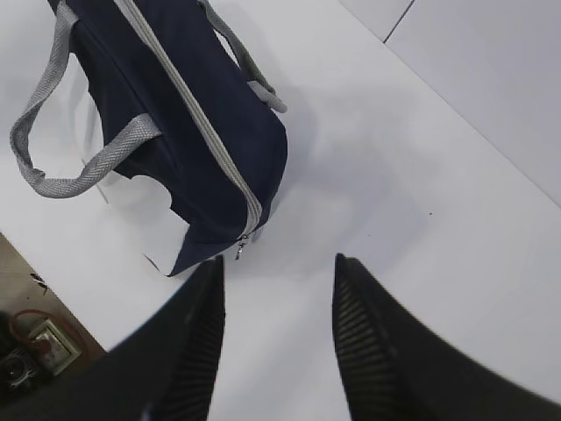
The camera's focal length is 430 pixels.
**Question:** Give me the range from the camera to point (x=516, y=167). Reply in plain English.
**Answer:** The range from the camera to point (x=516, y=167) is 68 centimetres.

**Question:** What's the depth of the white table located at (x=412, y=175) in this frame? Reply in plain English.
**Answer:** The distance from the camera to the white table located at (x=412, y=175) is 62 centimetres.

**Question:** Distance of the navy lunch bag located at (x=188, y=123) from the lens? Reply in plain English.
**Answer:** The distance between the lens and the navy lunch bag located at (x=188, y=123) is 33 centimetres.

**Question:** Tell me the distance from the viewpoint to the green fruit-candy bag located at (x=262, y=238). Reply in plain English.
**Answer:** There isn't a green fruit-candy bag in this view.

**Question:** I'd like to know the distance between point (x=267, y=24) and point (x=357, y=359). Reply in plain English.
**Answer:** Point (x=267, y=24) and point (x=357, y=359) are 63 centimetres apart.

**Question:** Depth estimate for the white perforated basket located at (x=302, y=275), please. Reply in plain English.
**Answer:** No white perforated basket in view, so I can't say.

